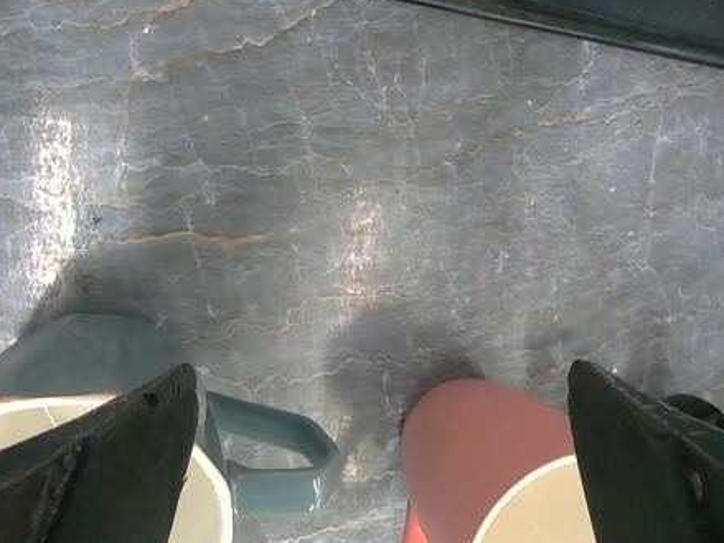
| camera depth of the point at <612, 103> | 305mm. |
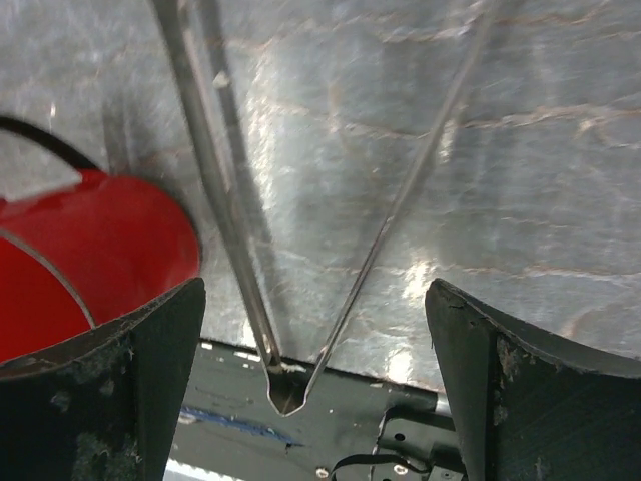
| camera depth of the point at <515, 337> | 89mm. |
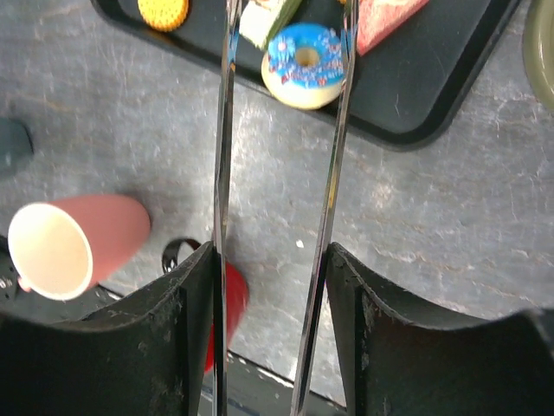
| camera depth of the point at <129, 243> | 324mm. |
